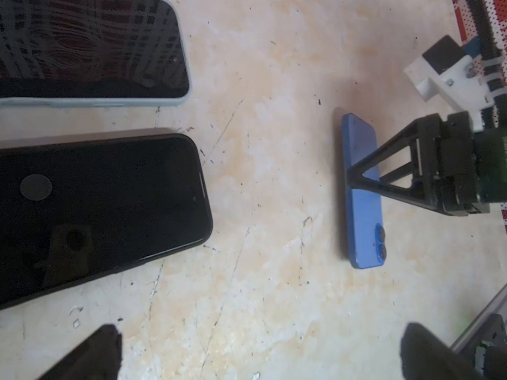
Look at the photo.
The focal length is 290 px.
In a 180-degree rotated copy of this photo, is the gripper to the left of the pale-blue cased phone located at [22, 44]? yes
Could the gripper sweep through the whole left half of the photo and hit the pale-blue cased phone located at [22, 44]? yes
